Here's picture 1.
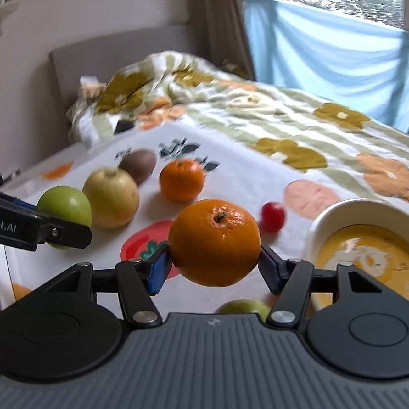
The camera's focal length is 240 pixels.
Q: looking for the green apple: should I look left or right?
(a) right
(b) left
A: b
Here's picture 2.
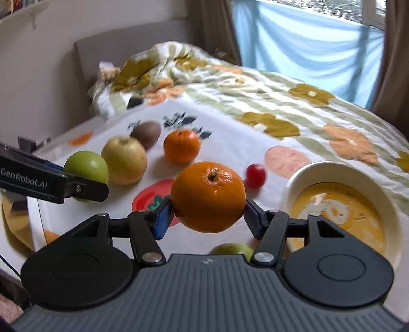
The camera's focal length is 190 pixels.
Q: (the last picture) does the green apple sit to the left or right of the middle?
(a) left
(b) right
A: a
